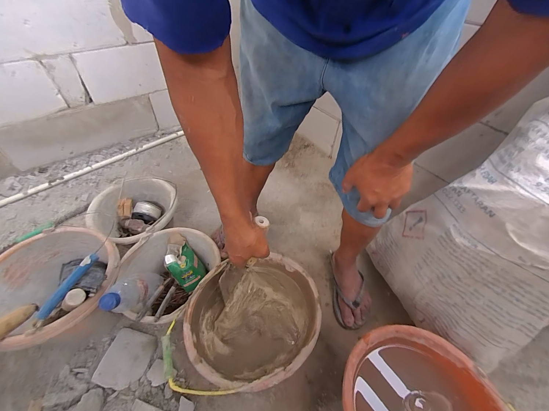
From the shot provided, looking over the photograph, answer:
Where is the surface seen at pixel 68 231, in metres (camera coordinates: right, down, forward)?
(-0.540, 0.069, 0.646)

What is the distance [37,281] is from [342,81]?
87.7cm

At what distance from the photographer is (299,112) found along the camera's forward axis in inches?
21.52

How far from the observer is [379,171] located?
418 millimetres

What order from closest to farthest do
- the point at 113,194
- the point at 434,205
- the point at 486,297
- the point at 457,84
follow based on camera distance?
the point at 457,84 < the point at 486,297 < the point at 434,205 < the point at 113,194

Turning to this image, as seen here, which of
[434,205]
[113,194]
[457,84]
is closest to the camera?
[457,84]

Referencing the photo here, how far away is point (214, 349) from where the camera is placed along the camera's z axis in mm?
530

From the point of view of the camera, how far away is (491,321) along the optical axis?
469 mm

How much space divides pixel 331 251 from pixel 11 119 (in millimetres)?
1302

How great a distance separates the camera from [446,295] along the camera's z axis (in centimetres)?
51.6

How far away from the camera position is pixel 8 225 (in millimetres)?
893

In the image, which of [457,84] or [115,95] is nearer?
[457,84]

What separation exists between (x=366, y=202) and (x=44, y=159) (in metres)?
1.35

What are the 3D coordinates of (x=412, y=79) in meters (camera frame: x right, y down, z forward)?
(0.217, -0.198, 0.386)

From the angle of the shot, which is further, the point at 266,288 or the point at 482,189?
the point at 266,288

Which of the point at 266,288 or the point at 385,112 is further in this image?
the point at 266,288

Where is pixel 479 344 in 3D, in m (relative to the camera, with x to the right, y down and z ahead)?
(0.413, 0.281, 0.497)

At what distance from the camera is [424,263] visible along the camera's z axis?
1.830 feet

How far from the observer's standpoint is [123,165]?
1.14m

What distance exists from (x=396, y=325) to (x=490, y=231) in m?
0.25

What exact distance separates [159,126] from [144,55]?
324 millimetres

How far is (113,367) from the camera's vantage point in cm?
55.8

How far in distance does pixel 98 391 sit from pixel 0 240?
2.271ft
